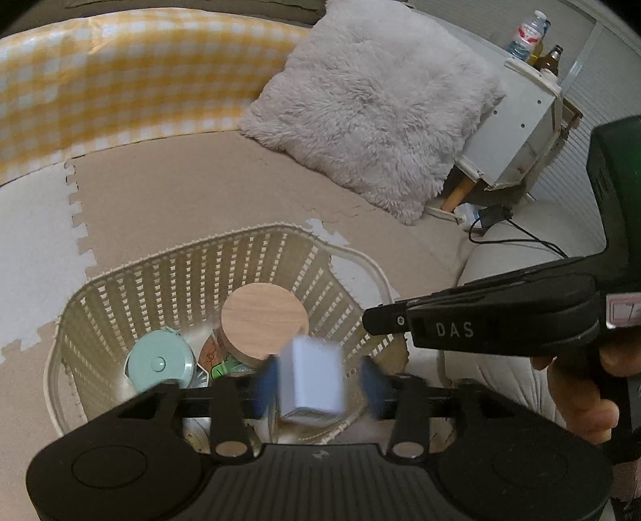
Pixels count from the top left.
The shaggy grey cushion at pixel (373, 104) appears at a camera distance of 15 in.
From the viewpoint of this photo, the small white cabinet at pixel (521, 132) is 16 in away.
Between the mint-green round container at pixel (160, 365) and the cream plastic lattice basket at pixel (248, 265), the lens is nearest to the mint-green round container.
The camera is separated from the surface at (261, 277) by 9 in.
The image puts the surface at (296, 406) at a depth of 5 in.
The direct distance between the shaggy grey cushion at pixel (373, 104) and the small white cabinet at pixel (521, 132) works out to 11 in.
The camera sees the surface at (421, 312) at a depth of 5 in.
